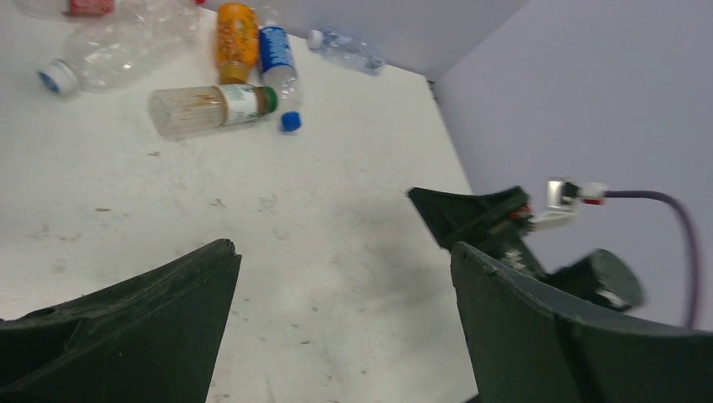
The along-axis distance from the fingertips to the brown bottle at column 210, row 108 works out to 303 millimetres.
The side of the gripper that the brown bottle at column 210, row 108 is on is the left.
